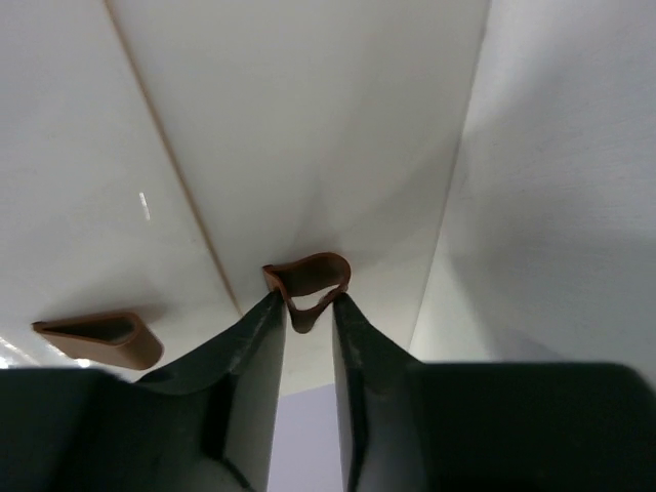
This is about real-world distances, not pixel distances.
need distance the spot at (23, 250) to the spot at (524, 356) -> 14.5 centimeters
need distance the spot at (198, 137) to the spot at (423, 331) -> 13.6 centimeters
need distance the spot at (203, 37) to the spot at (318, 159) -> 4.3 centimeters
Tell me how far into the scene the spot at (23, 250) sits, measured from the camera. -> 11.1 centimeters
